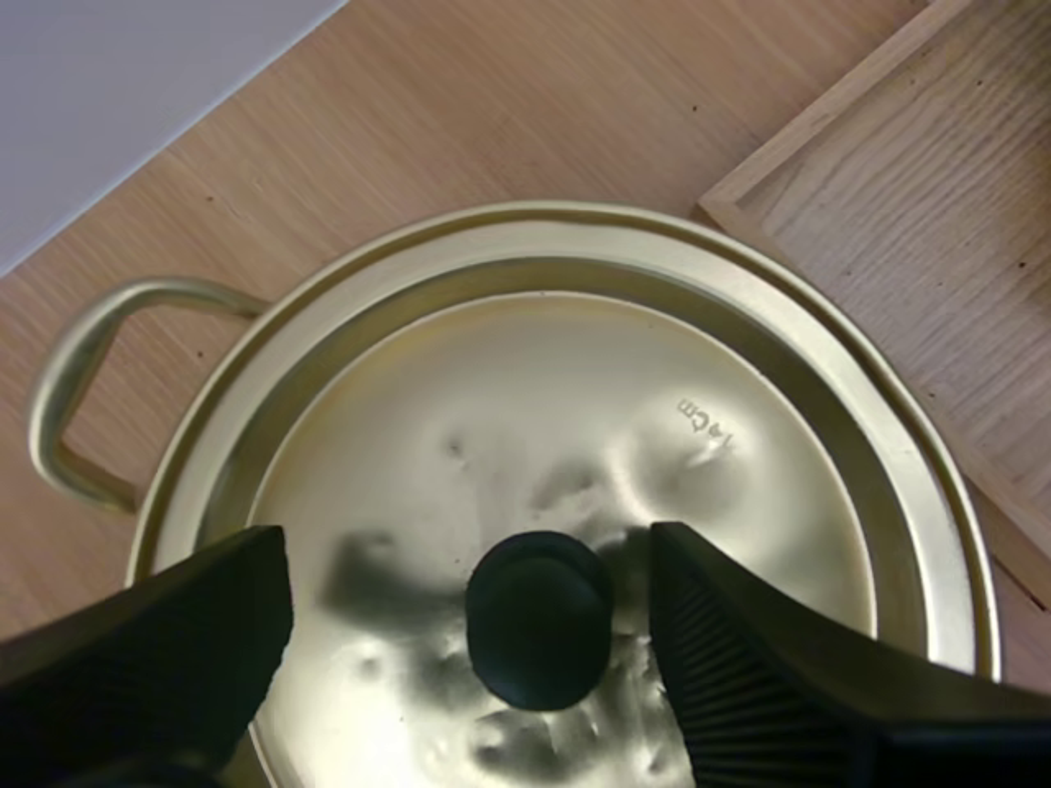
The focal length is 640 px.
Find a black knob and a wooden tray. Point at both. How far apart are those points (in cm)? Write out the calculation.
Black knob: pixel (537, 590), depth ≈ 10.1 cm
Wooden tray: pixel (904, 192), depth ≈ 20.3 cm
Gap in the image plane ≈ 15.1 cm
Depth gap = 20.3 - 10.1 = 10.2 cm
Distance = sqrt(gap in the image plane^2 + depth gap^2) = sqrt(15.1^2 + 10.2^2) = 18.2 cm
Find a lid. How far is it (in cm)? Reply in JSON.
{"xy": [588, 373], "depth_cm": 13.7}
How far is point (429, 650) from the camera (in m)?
0.12
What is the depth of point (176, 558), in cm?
13.2
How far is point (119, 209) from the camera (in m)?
0.23
